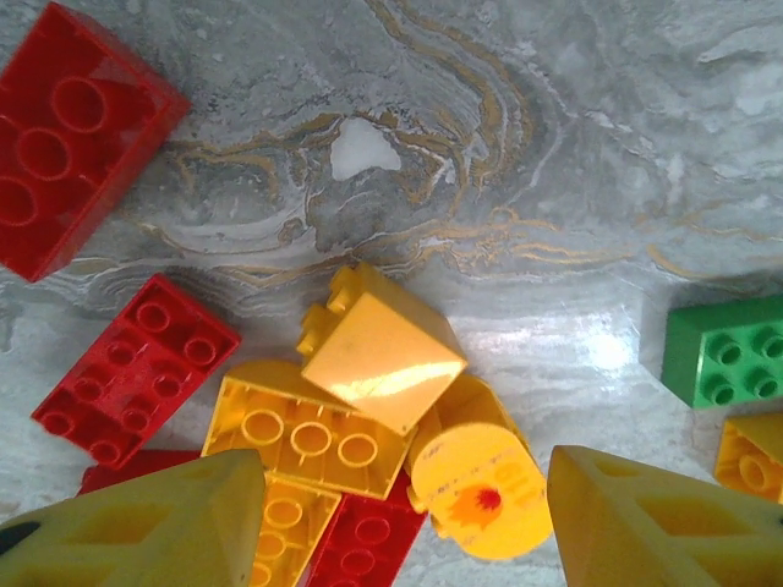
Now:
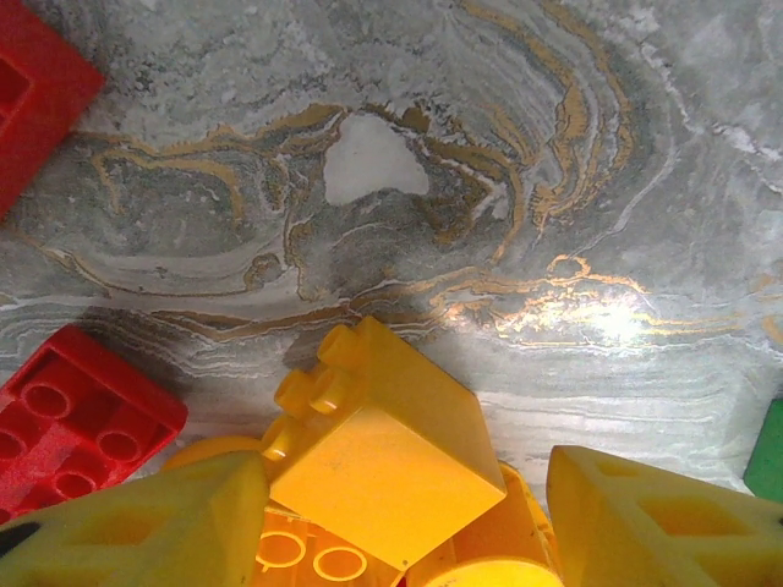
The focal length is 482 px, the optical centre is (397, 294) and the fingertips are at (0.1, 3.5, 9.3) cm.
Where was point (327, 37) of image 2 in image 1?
[328, 71]
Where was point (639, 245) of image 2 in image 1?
[549, 196]
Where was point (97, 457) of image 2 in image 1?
[182, 366]
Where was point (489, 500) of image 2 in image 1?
[459, 368]
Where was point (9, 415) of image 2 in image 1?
[125, 333]
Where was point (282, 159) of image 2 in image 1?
[302, 151]
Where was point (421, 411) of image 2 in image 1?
[405, 308]
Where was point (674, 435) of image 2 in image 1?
[602, 346]
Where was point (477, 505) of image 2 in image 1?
[450, 371]
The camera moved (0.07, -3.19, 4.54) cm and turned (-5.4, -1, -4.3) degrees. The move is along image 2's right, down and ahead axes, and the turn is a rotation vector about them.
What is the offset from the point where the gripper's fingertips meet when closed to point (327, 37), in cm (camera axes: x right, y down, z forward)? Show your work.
Same point in image 1: (328, 71)
Lens distortion: small
Corrected for the turn = (328, 71) rotated by (5.4, 1, 4.3) degrees = (353, 9)
Shift in y = 9 - 37 = -28 px
Pixels from centre = 9 - 294 = -285 px
Depth = (focal length * move down - pixels from centre * move ahead) / shift = (482 * (-3.19) - (-285) * 4.54) / (-28) = (-1537.58 - (-1293.9)) / (-28) = -243.68 / (-28) = 8.7 cm
Right of the camera = (x - centre x) * depth / focal length = (327 - 397) * 8.7 / 482 = -1.3 cm
Down from the camera = (y - centre y) * depth / focal length = (37 - 294) * 8.7 / 482 = -4.6 cm
From the fingertips = (right, down, depth) - fingertips = (-1.3, -4.6, 8.7) - (0.1, 3.5, 9.3) = (-1.4, -8.1, -0.6) cm
Between the fingers? no
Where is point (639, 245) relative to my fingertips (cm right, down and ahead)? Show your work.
Same point in image 1: (549, 196)
Lens distortion: small
Corrected for the turn = (549, 196) rotated by (5.4, 1, 4.3) degrees = (571, 159)
Shift in y = 159 - 245 = -86 px
Pixels from centre = 159 - 294 = -135 px
Depth = (focal length * move down - pixels from centre * move ahead) / shift = (482 * (-3.19) - (-135) * 4.54) / (-86) = (-1537.58 - (-612.9)) / (-86) = -924.68 / (-86) = 10.8 cm
Right of the camera = (x - centre x) * depth / focal length = (639 - 397) * 10.8 / 482 = 5.4 cm
Down from the camera = (y - centre y) * depth / focal length = (245 - 294) * 10.8 / 482 = -1.1 cm
From the fingertips = (right, down, depth) - fingertips = (5.4, -1.1, 10.8) - (0.1, 3.5, 9.3) = (5.3, -4.6, 1.5) cm
Between the fingers? no
